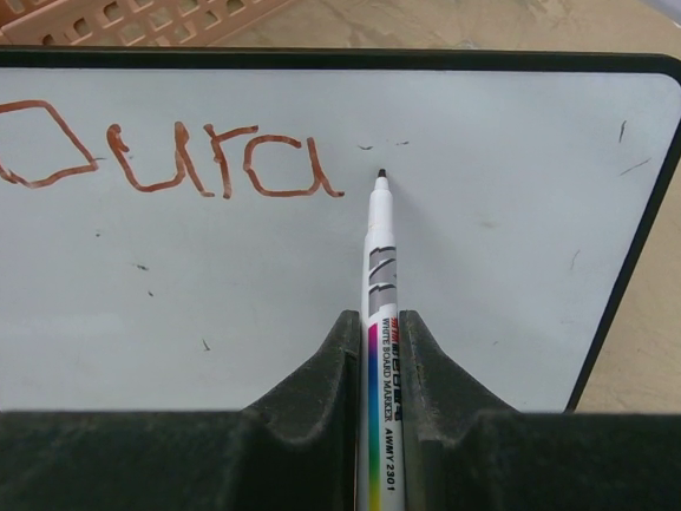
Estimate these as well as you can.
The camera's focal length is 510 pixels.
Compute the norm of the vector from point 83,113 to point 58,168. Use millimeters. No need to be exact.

23 mm

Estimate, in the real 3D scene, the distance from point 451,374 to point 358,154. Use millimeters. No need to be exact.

109 mm

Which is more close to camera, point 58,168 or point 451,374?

point 451,374

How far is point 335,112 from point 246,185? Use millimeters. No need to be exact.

43 mm

